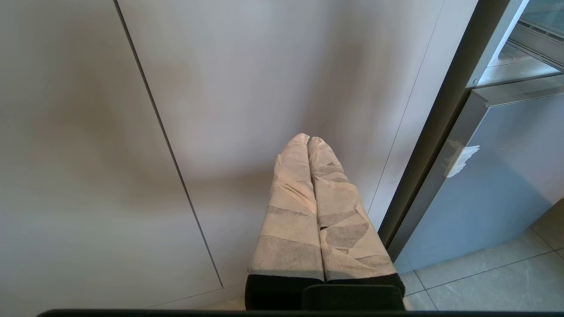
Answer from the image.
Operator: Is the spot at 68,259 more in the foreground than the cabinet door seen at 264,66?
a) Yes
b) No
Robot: b) No
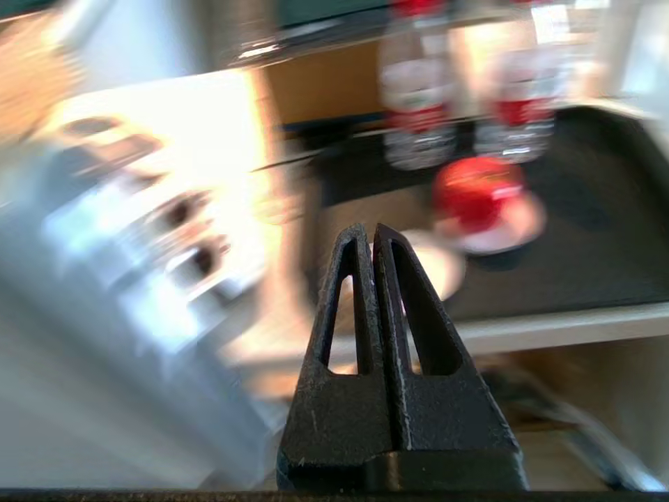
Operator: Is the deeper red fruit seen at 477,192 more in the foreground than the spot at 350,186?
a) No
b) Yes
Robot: b) Yes
